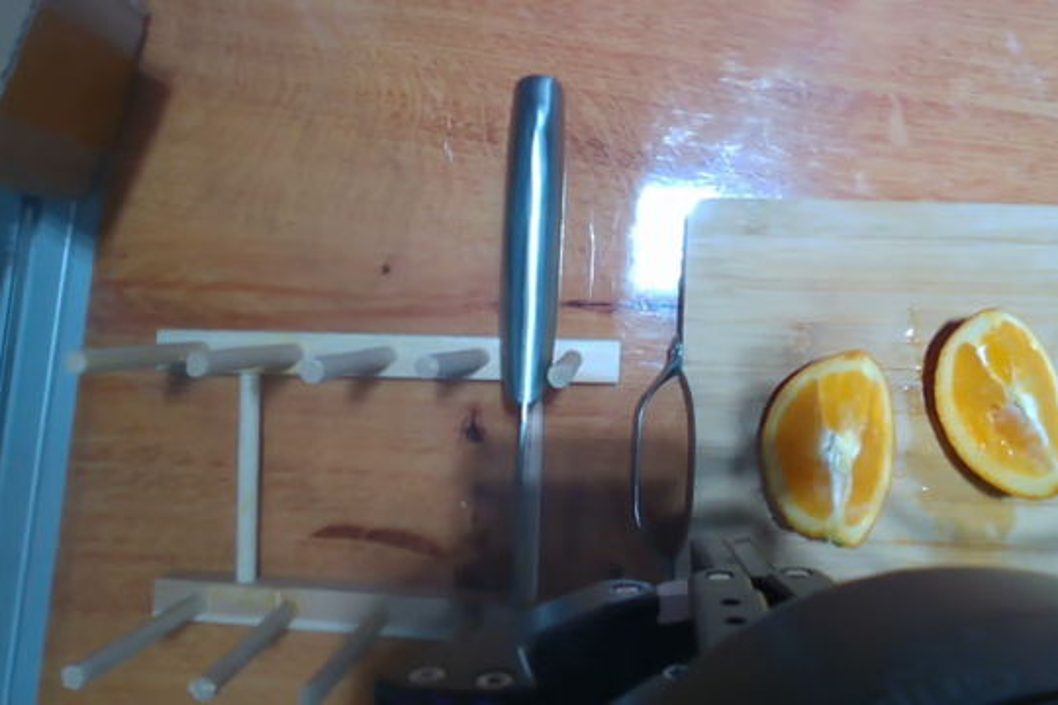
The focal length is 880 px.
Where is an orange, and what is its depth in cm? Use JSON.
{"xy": [825, 433], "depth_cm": 36.0}
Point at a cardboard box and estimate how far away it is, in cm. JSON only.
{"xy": [59, 126], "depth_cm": 38.1}
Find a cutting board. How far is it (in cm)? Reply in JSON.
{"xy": [821, 277], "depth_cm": 39.0}
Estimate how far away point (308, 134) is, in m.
0.418
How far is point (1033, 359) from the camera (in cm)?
35.8
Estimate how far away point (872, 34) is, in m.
0.403
